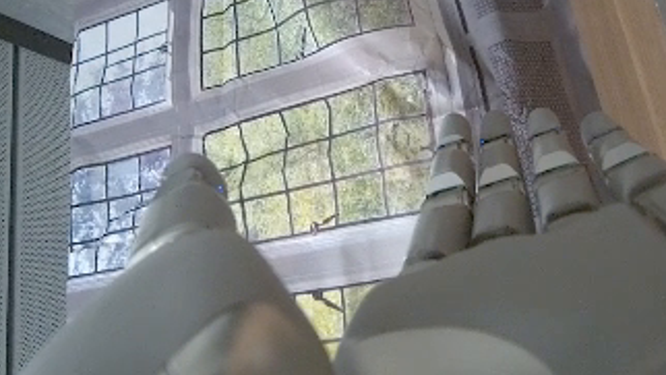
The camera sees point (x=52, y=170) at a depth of 1.704 m.
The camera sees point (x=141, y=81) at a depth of 0.788 m.
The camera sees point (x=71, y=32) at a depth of 1.742 m.
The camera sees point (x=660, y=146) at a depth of 0.363 m.
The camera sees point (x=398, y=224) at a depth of 0.555 m.
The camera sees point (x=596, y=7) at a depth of 0.441 m.
